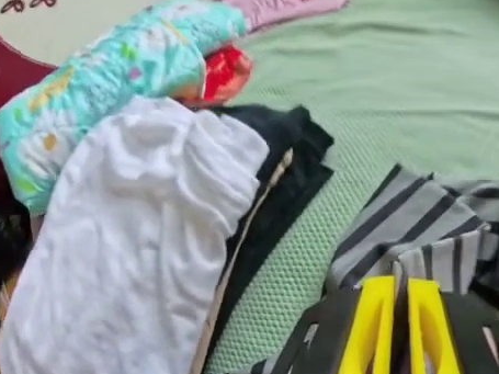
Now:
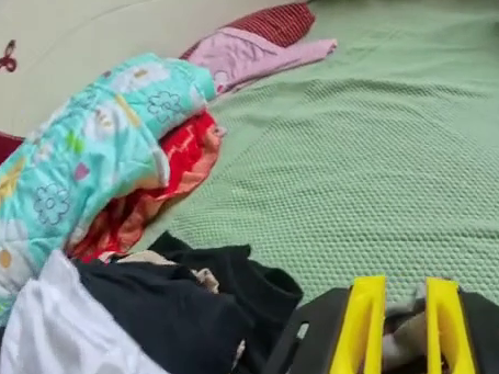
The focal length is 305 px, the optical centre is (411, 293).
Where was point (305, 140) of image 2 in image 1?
[328, 62]
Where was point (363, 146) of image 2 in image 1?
[377, 64]
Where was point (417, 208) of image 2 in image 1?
[420, 99]
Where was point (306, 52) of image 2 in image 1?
[322, 4]
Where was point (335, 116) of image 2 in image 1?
[352, 47]
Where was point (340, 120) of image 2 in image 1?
[357, 49]
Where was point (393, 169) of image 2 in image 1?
[401, 77]
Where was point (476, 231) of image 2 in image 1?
[464, 112]
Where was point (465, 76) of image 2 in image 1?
[459, 24]
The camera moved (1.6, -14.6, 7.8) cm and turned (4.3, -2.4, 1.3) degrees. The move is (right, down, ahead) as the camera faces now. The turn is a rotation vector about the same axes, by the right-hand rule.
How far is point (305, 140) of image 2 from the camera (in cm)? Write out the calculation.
Same point in image 1: (328, 62)
Lens distortion: too large to triangulate
Depth by eye ≈ 38.3 cm
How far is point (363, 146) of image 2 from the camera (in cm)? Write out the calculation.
Same point in image 1: (377, 64)
Lens distortion: too large to triangulate
Depth by eye ≈ 36.0 cm
